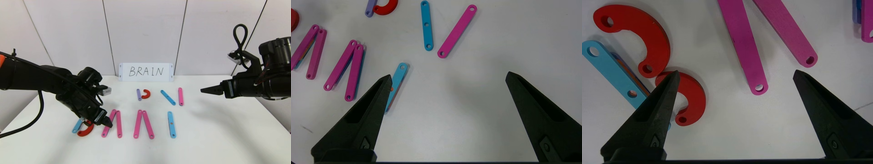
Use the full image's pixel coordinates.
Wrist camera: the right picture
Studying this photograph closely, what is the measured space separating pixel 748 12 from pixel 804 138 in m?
0.20

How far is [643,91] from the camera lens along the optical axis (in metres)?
0.16

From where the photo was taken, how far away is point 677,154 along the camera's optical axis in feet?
0.69

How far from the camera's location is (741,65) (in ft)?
0.50

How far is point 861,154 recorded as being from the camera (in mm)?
62

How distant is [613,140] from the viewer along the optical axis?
6.4 centimetres

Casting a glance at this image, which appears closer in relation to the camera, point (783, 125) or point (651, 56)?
point (651, 56)

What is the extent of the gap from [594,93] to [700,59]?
126mm

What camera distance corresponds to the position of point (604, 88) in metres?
0.16

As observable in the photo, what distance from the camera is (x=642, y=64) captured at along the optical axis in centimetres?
14.5

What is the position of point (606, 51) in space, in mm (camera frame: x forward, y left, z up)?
(134, 110, 28)

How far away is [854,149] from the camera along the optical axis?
64 millimetres

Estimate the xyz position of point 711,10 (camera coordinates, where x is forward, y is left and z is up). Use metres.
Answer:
(0.136, 0.014, 0.066)

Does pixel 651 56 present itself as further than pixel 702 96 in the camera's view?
No

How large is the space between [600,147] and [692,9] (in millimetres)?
216

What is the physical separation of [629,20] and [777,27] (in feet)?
0.44
